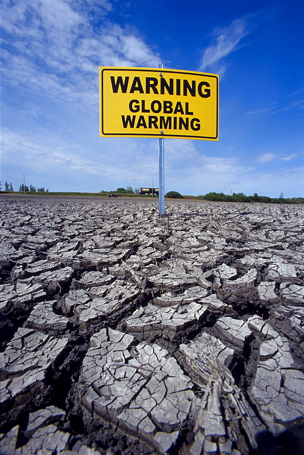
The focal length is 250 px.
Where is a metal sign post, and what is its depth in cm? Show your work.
Location: (161, 168)
Edge pixels: (161, 63), (162, 213)
Span in the image = sqrt((162 - 161)^2 + (213 - 63)^2) = 150 px
True span: about 77.0 cm
Depth = focal length * true span / span in the image = 250 * 77.0 / 150 = 128.3 cm
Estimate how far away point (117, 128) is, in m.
1.221
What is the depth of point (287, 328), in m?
0.477
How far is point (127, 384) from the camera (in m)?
0.401
